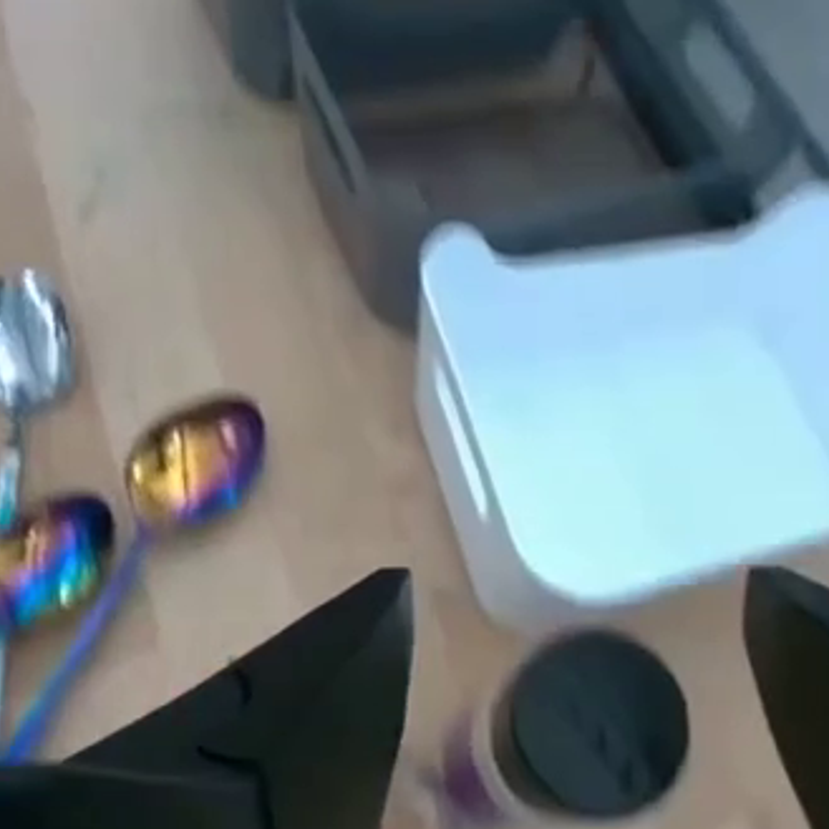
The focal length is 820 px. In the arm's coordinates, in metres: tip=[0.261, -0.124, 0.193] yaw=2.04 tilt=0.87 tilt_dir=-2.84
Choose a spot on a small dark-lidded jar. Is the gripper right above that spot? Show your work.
Small dark-lidded jar: pixel (598, 721)
Going straight down, the gripper lands at: (417, 775)
Error right in the image ≈ 0.030 m
Error up in the image ≈ 0.000 m
Image right, in the arm's axes = (cos(yaw), sin(yaw)) = (cos(2.04), sin(2.04)) = (-0.452, 0.892)
Image up, in the arm's axes = (-sin(yaw), cos(yaw)) = (-0.892, -0.452)
Move = error right × image right + error up × image up = 0.030 × (-0.452, 0.892) + 0.000 × (-0.892, -0.452) = (-0.014, 0.027) m
Target = tip + move = (0.261, -0.124) + (-0.014, 0.027) = (0.247, -0.097) m
Length of the move = √((-0.014)² + 0.027²) = 0.030 m
Lined up (within 0.02 m)? 0.030 ≥ 0.02, so no
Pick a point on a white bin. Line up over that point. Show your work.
White bin: pixel (699, 401)
Going straight down, the gripper lands at: (417, 775)
Error right in the image ≈ 0.117 m
Error up in the image ≈ 0.160 m
Image right, in the arm's axes = (cos(yaw), sin(yaw)) = (cos(2.04), sin(2.04)) = (-0.452, 0.892)
Image up, in the arm's axes = (-sin(yaw), cos(yaw)) = (-0.892, -0.452)
Move = error right × image right + error up × image up = 0.117 × (-0.452, 0.892) + 0.160 × (-0.892, -0.452) = (-0.196, 0.032) m
Target = tip + move = (0.261, -0.124) + (-0.196, 0.032) = (0.065, -0.092) m
Length of the move = √((-0.196)² + 0.032²) = 0.199 m
Lined up before moving (within 0.02 m)? 0.199 ≥ 0.02, so no
